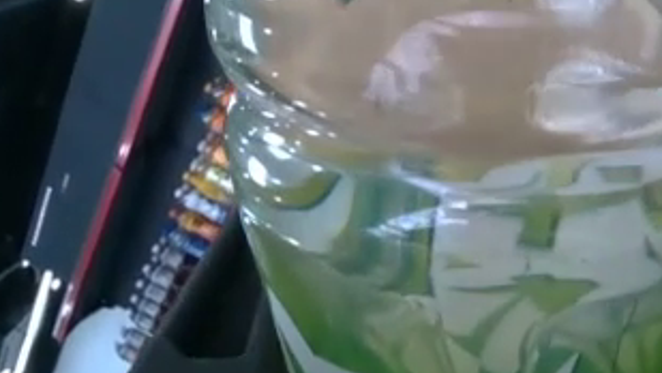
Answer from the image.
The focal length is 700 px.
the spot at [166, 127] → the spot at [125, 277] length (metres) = 0.59
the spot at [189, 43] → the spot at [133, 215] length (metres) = 0.63
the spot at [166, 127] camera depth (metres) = 2.24
